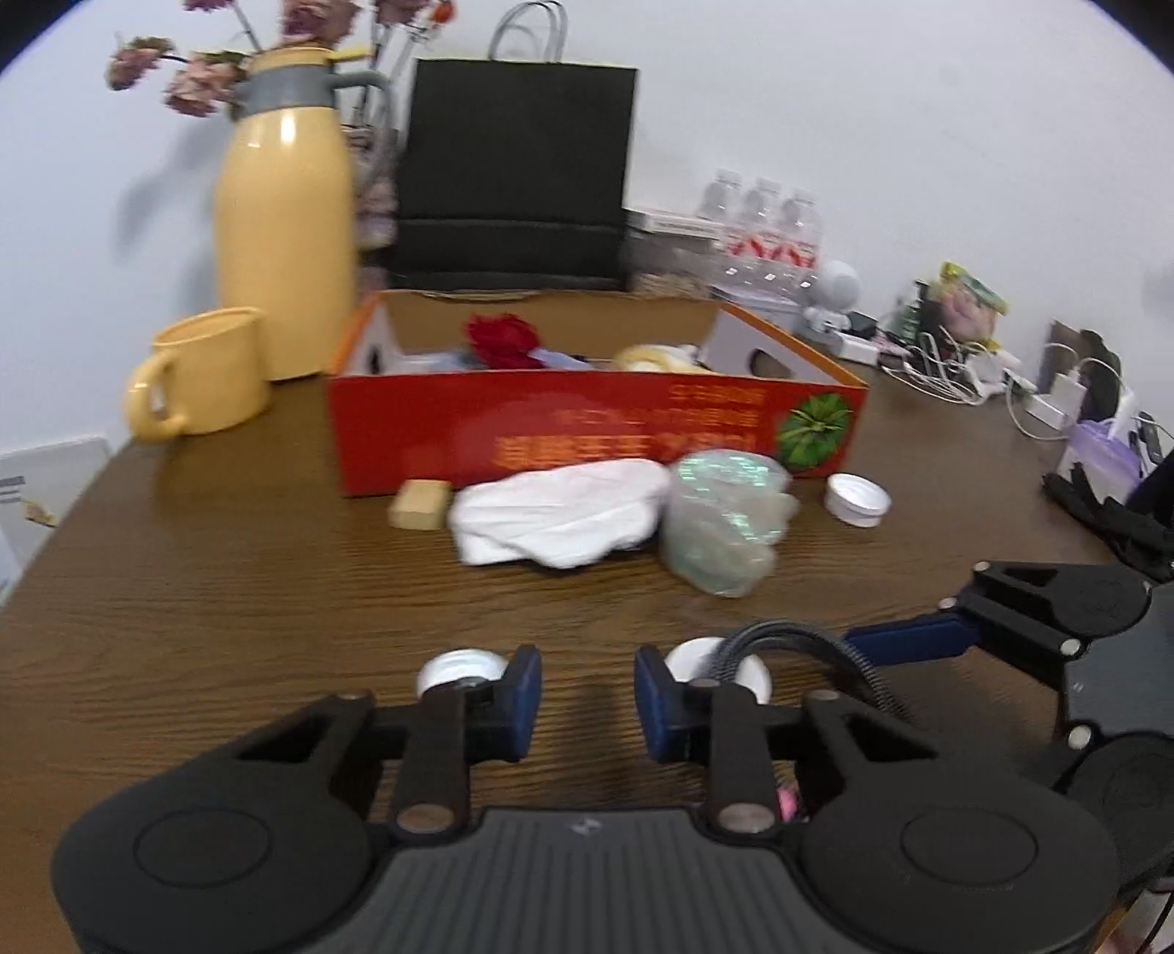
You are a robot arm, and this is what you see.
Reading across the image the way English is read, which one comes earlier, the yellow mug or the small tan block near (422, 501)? the yellow mug
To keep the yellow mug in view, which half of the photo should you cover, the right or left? right
